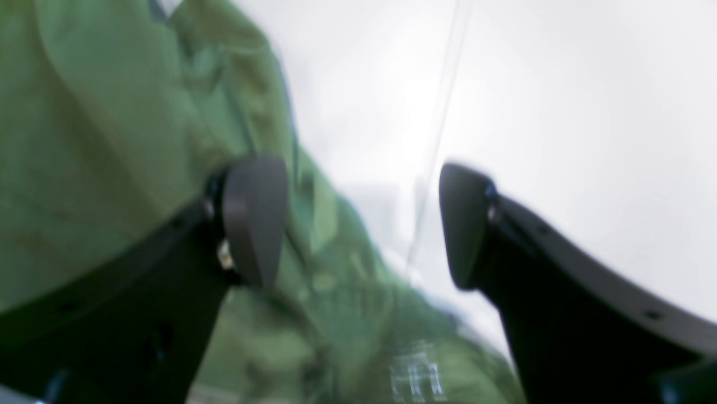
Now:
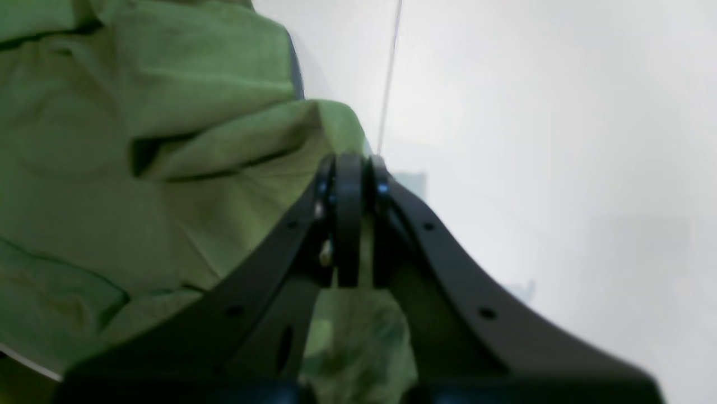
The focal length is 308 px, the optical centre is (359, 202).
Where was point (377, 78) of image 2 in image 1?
[449, 36]
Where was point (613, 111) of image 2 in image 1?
[685, 86]
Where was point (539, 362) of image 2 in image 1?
on the gripper
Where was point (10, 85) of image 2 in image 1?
[42, 19]
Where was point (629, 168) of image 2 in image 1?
[695, 146]
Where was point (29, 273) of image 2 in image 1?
[48, 230]
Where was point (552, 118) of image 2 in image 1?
[625, 89]
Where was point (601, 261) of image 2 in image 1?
[657, 241]
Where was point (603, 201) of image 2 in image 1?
[666, 179]
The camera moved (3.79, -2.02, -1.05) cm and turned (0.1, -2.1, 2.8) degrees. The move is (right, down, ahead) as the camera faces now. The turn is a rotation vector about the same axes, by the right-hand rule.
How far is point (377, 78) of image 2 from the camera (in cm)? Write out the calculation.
Same point in image 1: (449, 36)
Lens distortion: small
Without the rotation = (449, 36) rotated by (-0.1, 2.1, -2.8) degrees = (453, 30)
Disparity in x = 453 - 377 = 76 px
Pixels from centre = 453 - 359 = 94 px
Depth = (focal length · move right - pixels from centre · move ahead) / disparity = (308 · 3.79 - 94 · (-1.05)) / 76 = (1167.32 - (-98.7)) / 76 = 1266.02 / 76 = 16.7 cm
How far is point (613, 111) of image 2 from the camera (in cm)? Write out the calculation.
Same point in image 1: (685, 86)
Lens distortion: too large to triangulate
Estimated depth ≈ 16.0 cm
